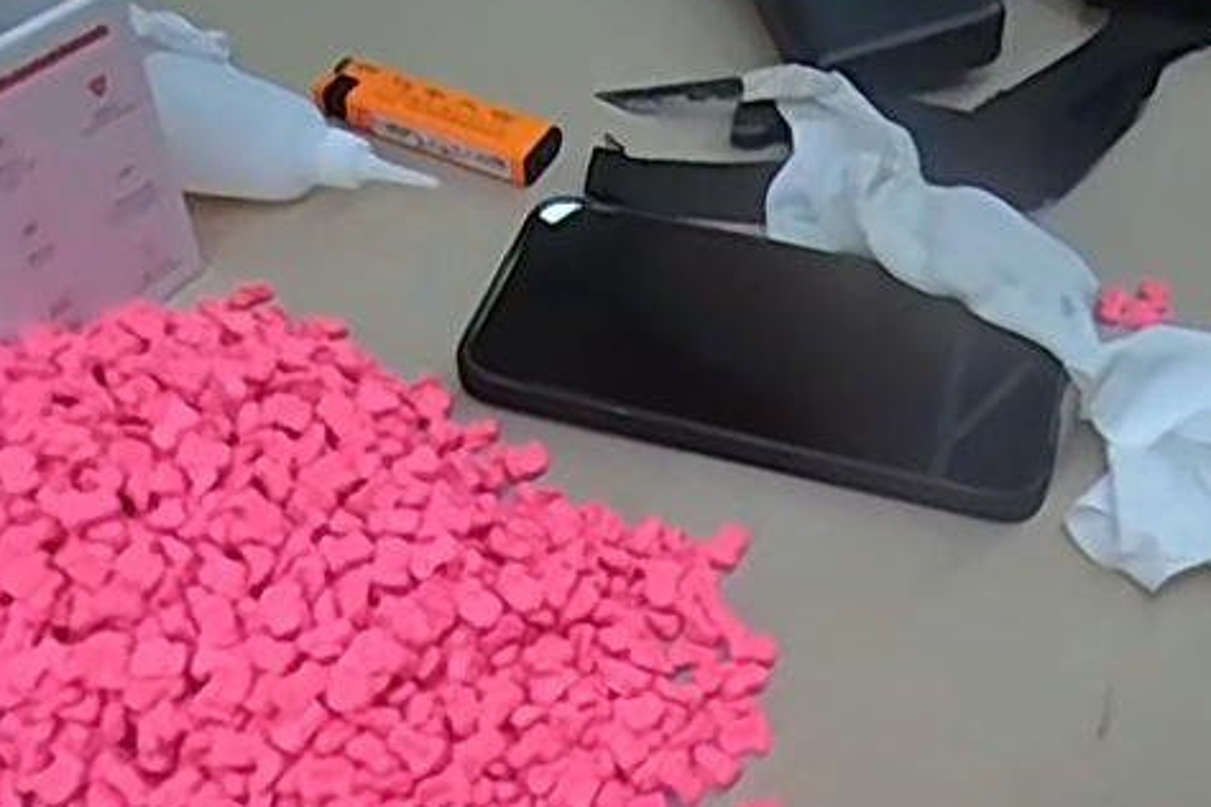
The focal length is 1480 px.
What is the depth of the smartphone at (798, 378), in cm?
41.6
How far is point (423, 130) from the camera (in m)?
0.471
